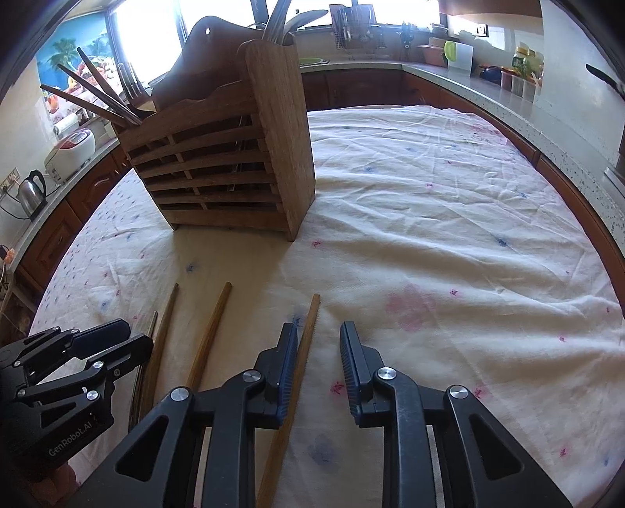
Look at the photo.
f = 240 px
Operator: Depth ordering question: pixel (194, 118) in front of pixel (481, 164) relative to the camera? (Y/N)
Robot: Y
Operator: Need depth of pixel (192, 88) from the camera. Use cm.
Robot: around 11.3 centimetres
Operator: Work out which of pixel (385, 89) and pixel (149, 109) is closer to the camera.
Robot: pixel (149, 109)
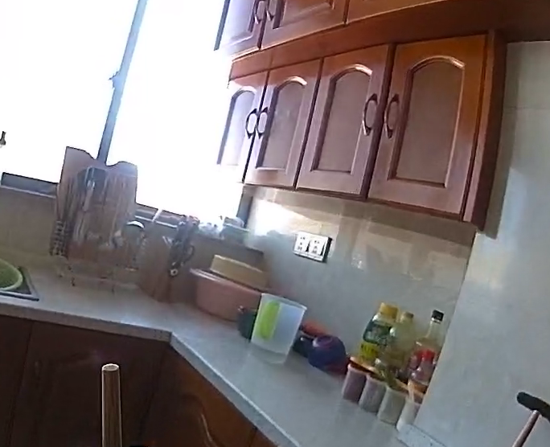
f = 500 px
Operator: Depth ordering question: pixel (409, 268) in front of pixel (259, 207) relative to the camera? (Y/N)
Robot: Y
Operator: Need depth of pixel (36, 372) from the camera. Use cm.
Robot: around 106.7 centimetres
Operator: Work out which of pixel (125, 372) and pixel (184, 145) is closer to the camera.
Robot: pixel (125, 372)
